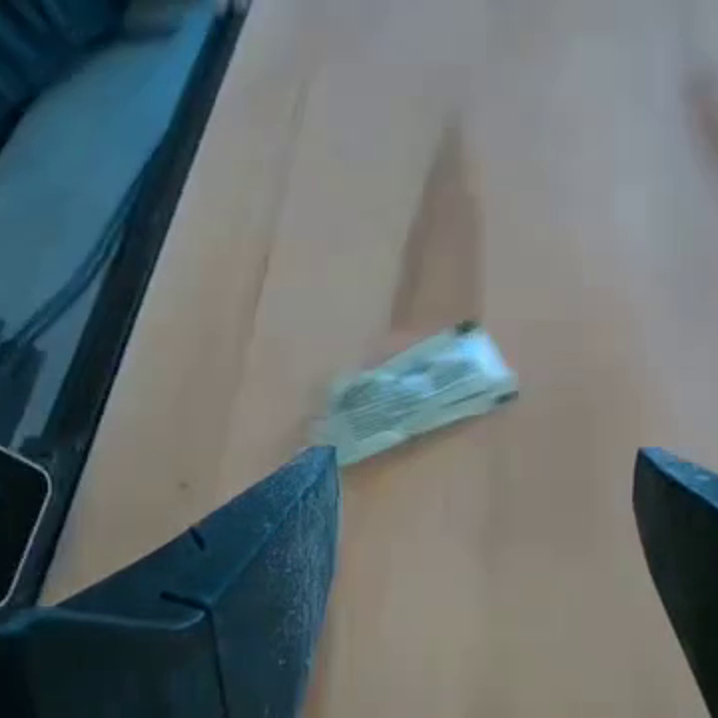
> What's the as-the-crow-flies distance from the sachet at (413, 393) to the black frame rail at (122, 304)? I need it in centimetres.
That's roughly 14.4 centimetres.
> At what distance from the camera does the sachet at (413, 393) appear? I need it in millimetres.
The depth is 203 millimetres.
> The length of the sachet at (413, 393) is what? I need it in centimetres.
Maybe 6.5 centimetres.
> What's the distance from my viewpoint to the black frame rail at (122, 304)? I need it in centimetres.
26.9 centimetres or so.
